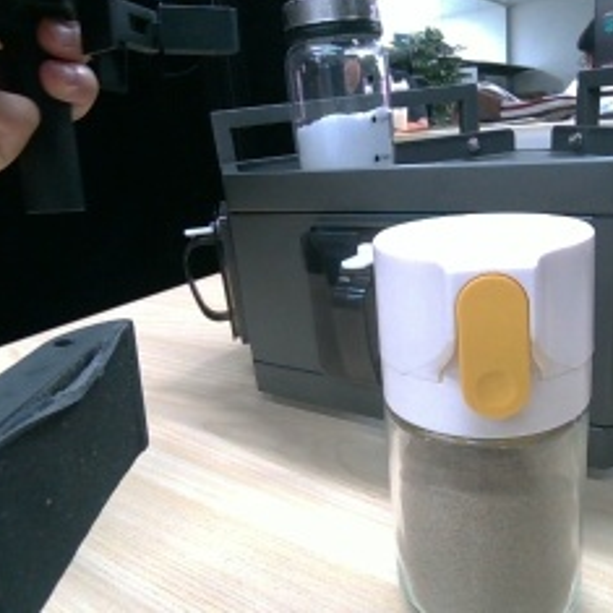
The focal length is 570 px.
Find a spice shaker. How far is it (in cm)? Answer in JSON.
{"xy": [486, 405], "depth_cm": 12.5}
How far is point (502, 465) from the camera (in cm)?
14.3
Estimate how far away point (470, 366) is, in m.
0.123
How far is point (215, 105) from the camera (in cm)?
160.3
